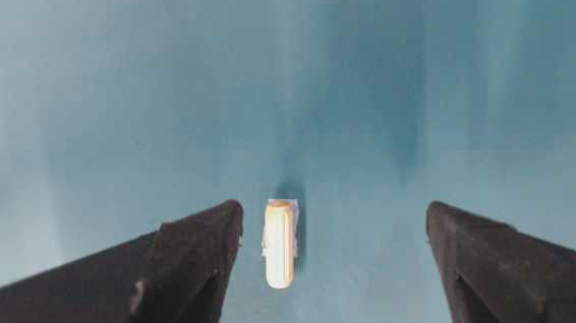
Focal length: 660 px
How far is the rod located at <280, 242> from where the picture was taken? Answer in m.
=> 0.172 m
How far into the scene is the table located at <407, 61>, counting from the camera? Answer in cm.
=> 16.7 cm
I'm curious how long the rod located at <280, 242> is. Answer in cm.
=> 2.4 cm
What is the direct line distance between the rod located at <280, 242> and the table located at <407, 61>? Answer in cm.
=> 5.7 cm
